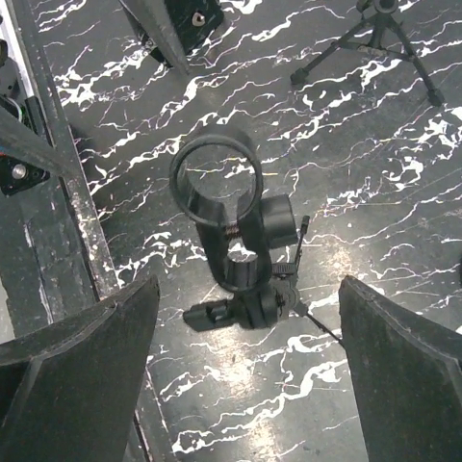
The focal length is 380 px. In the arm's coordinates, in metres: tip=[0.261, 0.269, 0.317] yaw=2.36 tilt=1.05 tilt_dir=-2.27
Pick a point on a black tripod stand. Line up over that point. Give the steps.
Black tripod stand: pixel (381, 21)
Going straight down, the gripper lands at: (285, 297)
Offset right in the image ≈ 0.109 m
Offset up in the image ≈ 0.283 m
Image right, in the arm's axes = (cos(yaw), sin(yaw)) = (cos(2.36), sin(2.36)) = (-0.710, 0.704)
Image up, in the arm's axes = (-sin(yaw), cos(yaw)) = (-0.704, -0.710)
Move = offset right × image right + offset up × image up = 0.109 × (-0.710, 0.704) + 0.283 × (-0.704, -0.710) = (-0.277, -0.124) m
Goal = tip + move = (0.261, 0.269) + (-0.277, -0.124) = (-0.016, 0.145) m
Length of the move = √((-0.277)² + (-0.124)²) = 0.303 m
Lined up to begin with (within 0.02 m)? 0.303 ≥ 0.02, so no
